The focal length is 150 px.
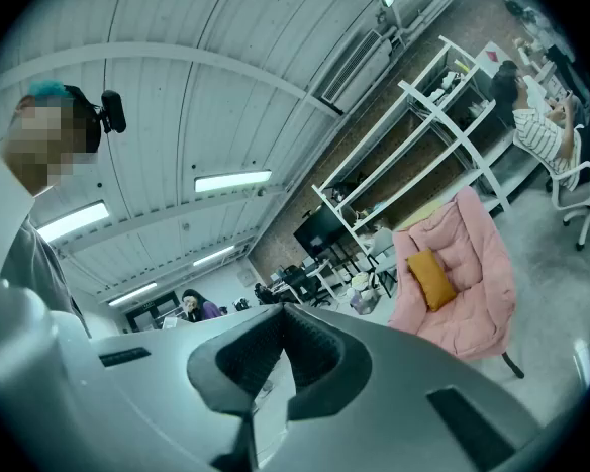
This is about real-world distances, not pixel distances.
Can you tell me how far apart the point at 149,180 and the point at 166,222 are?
723mm

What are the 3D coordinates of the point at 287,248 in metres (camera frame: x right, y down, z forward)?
(-0.214, 0.347, 4.326)

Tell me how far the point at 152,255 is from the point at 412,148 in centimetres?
508.3

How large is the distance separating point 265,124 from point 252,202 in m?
1.900

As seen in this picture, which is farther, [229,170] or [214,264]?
[214,264]

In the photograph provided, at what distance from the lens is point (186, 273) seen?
366.1cm

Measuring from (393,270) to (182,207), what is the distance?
3366 millimetres

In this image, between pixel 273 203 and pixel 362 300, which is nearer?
pixel 362 300

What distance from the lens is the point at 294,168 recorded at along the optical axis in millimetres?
3281

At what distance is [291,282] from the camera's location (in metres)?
3.054

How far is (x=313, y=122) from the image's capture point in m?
2.317

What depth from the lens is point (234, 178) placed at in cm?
183.3

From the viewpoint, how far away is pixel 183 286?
4.165m

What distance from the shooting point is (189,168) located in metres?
1.587

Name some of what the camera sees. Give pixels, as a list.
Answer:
- chair (478, 289)
- pillow (426, 278)

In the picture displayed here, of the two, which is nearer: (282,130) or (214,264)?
(282,130)

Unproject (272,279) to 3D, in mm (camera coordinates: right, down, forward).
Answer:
(-749, 1456, 4953)

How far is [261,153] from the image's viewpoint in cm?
222.5
